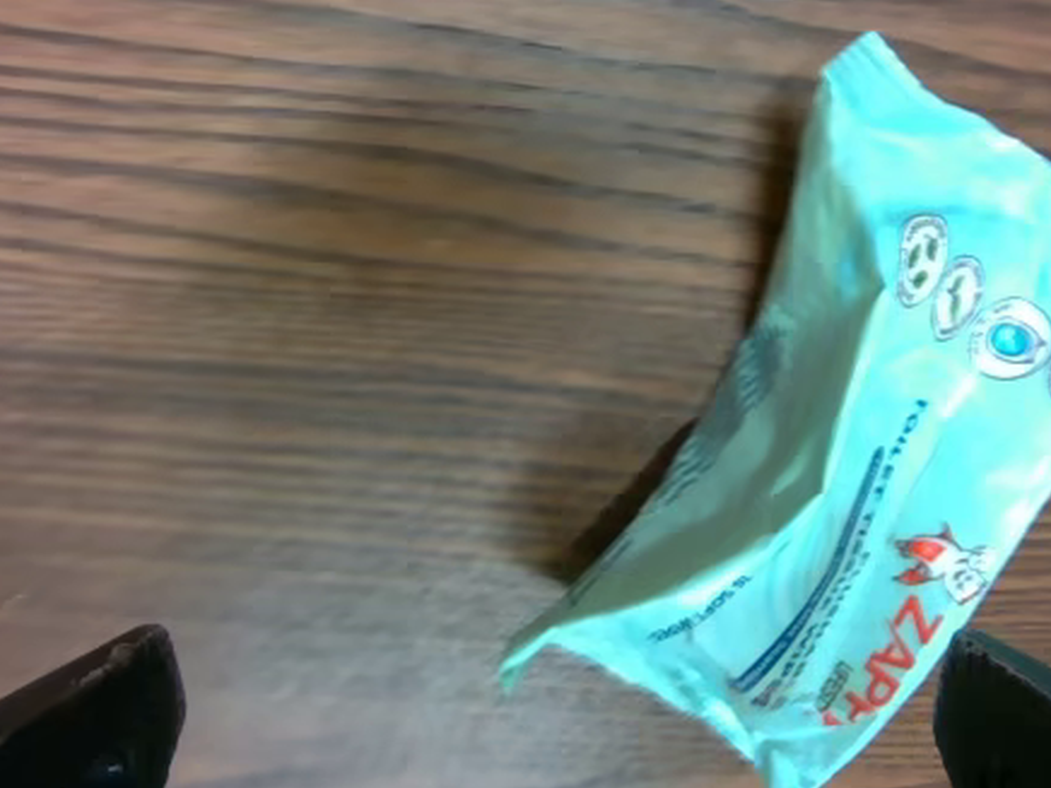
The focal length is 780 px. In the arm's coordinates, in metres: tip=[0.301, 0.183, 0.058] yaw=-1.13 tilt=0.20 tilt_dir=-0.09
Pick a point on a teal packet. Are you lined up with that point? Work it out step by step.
Teal packet: at (982, 307)
Going straight down, the gripper lands at: (521, 478)
Gap right in the image ≈ 0.069 m
Gap up in the image ≈ 0.039 m
Image right, in the arm's axes = (cos(yaw), sin(yaw)) = (cos(-1.13), sin(-1.13)) = (0.427, -0.904)
Image up, in the arm's axes = (-sin(yaw), cos(yaw)) = (0.904, 0.427)
Move = gap right × image right + gap up × image up = 0.069 × (0.427, -0.904) + 0.039 × (0.904, 0.427) = (0.065, -0.046) m
Goal = tip + move = (0.301, 0.183) + (0.065, -0.046) = (0.366, 0.137) m
Distance to move = √(0.065² + (-0.046)²) = 0.080 m
Lined up (within 0.02 m)? 0.080 ≥ 0.02, so no
